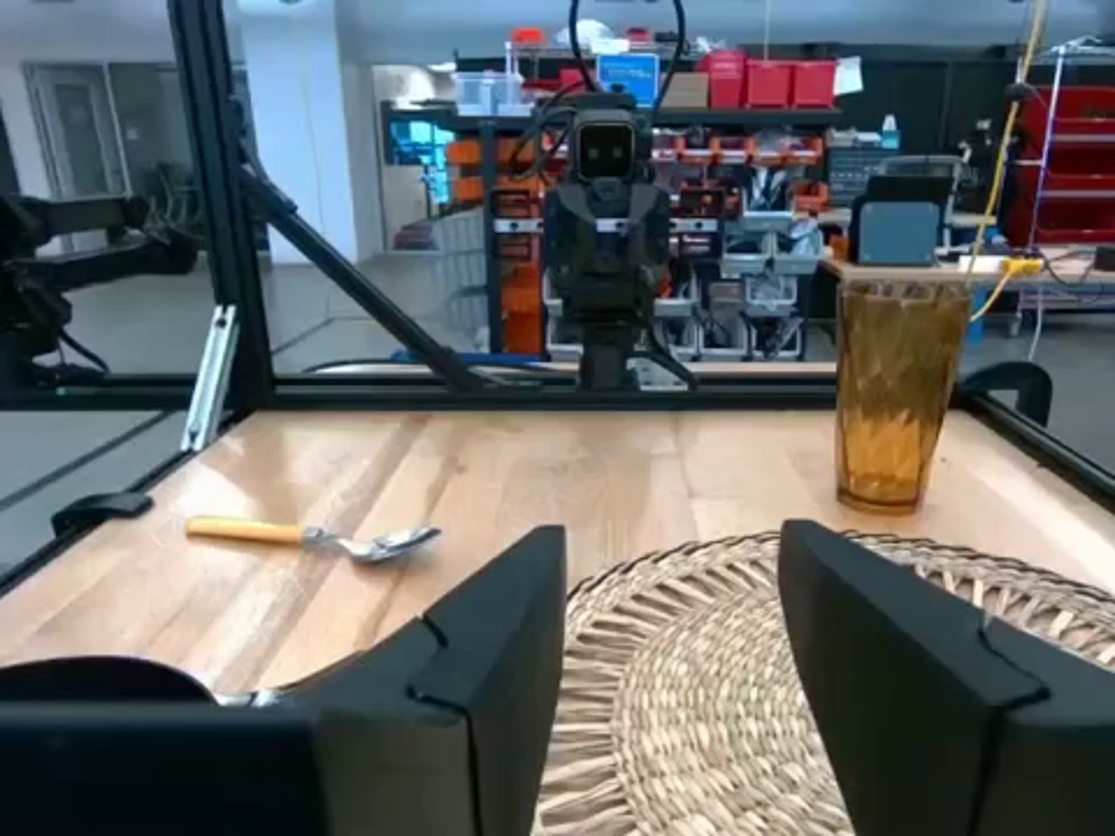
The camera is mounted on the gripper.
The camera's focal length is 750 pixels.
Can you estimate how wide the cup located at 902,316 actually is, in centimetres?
Somewhere near 7.2cm.
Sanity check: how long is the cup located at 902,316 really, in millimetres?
Roughly 165mm.
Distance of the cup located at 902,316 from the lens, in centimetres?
It's roughly 49.3cm from the lens.
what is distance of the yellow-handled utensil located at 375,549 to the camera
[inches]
That's 18.8in.
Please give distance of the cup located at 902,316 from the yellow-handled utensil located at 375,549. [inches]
Best guess: 14.7in.
